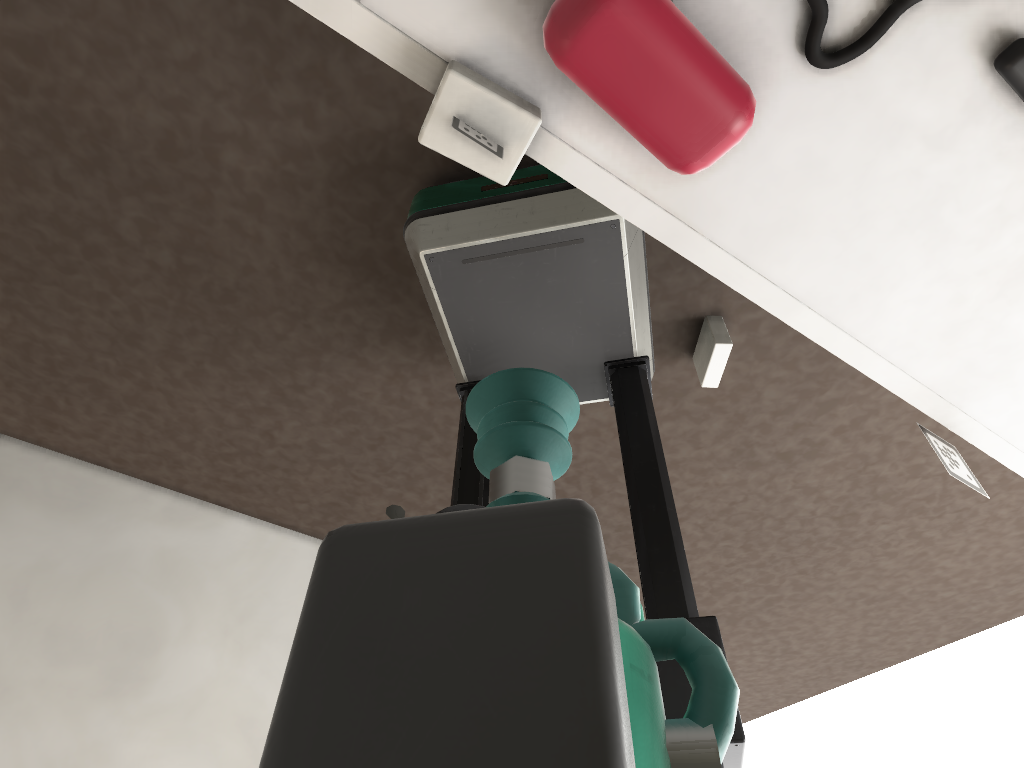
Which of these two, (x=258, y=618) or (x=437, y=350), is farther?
(x=258, y=618)

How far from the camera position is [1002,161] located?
58.4 centimetres

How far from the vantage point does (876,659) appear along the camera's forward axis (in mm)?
3004

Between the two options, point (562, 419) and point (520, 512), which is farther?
point (562, 419)

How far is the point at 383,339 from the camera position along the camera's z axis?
169.2cm

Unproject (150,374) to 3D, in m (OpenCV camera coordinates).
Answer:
(-1.047, -0.028, 1.793)

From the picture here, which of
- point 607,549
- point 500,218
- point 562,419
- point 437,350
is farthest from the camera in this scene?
point 607,549

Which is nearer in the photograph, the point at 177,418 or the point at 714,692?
the point at 714,692

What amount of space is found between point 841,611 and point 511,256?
7.851 feet

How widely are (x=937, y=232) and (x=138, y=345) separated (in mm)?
1830

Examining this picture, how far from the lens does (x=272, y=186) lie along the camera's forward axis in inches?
54.92

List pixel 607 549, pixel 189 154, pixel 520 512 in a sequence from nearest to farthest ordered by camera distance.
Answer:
1. pixel 520 512
2. pixel 189 154
3. pixel 607 549

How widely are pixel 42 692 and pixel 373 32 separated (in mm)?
1945

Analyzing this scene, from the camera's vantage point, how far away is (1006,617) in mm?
2701

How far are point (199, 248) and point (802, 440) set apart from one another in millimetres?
1803

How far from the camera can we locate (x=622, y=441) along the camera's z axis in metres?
1.254

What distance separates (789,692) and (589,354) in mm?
2868

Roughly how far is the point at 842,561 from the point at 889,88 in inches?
90.95

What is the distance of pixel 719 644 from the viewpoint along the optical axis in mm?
878

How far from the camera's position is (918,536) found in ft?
7.521

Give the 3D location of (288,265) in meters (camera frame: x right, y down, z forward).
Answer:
(-0.555, -0.294, 1.536)

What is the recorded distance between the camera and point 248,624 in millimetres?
2031

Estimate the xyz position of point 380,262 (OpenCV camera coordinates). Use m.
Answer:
(-0.324, -0.300, 1.526)
